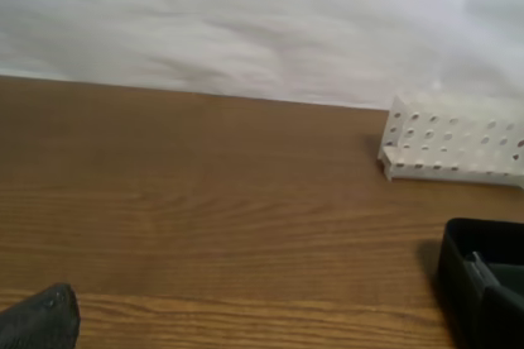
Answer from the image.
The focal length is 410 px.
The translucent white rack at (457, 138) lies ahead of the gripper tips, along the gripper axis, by 35 cm.
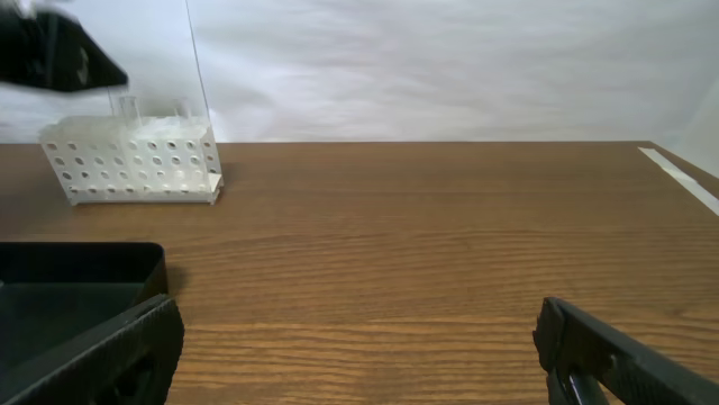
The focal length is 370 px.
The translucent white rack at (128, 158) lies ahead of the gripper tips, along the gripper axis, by 30 cm.
